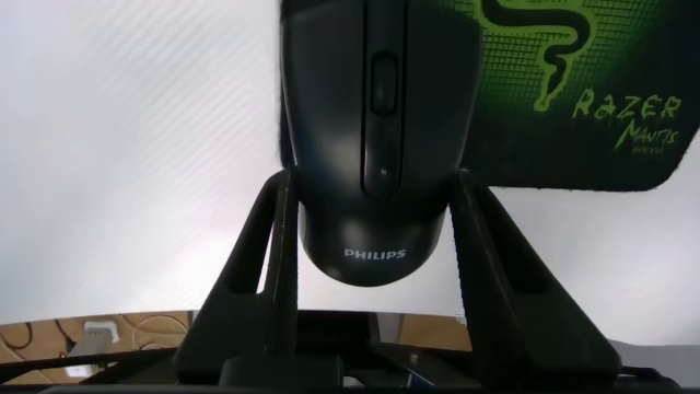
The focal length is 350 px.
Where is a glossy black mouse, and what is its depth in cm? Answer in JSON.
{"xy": [372, 109], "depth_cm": 9.7}
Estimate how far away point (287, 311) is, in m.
0.08
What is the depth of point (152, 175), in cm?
21.8
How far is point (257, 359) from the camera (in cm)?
6.2
